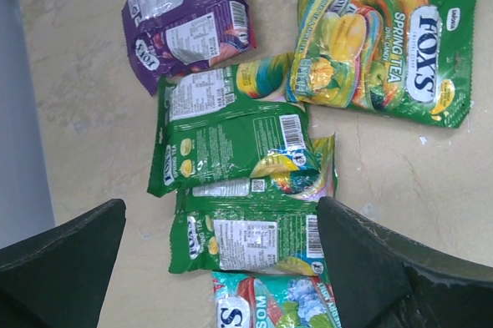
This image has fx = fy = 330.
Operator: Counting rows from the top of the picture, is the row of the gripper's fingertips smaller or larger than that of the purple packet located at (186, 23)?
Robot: larger
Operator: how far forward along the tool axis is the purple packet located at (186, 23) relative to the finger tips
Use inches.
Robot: 10.3 in
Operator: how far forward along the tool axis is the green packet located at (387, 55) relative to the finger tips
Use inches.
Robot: 7.1 in
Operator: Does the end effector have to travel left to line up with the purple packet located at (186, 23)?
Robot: yes
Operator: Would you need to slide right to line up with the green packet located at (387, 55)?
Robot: yes
